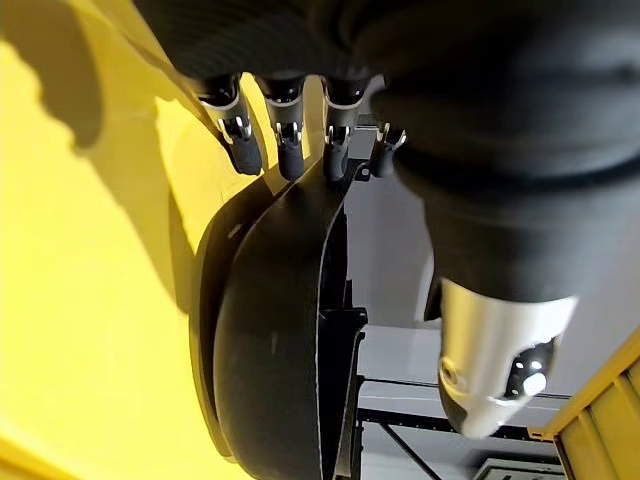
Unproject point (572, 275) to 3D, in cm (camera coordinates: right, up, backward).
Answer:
(4.7, -0.5, -5.8)

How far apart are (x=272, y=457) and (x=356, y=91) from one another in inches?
6.27

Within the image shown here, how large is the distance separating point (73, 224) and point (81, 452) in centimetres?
5.8

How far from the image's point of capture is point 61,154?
0.06 m

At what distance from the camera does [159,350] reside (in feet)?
0.32

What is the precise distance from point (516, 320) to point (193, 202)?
10.8cm

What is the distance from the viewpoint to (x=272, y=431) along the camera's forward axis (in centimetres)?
12.8

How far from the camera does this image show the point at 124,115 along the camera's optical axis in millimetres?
76

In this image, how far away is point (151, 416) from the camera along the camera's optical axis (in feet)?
0.32

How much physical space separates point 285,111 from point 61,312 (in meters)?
0.10

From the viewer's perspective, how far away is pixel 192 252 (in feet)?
0.37

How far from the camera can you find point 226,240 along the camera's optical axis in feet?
0.45

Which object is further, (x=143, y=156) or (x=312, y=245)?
(x=312, y=245)

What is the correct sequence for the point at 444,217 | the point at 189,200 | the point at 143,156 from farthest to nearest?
the point at 189,200, the point at 143,156, the point at 444,217

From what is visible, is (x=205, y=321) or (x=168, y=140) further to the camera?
(x=205, y=321)

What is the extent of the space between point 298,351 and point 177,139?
86mm

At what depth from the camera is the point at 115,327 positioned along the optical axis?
0.08 metres

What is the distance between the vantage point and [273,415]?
0.13 metres

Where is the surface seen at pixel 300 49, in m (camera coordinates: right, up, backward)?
(-0.006, 0.042, -0.064)

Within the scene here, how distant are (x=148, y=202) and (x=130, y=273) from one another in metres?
0.02

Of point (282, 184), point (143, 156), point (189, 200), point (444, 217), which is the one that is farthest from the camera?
point (282, 184)

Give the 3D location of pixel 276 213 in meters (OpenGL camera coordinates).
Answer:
(-0.024, 0.016, -0.138)

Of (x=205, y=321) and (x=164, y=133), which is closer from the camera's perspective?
(x=164, y=133)
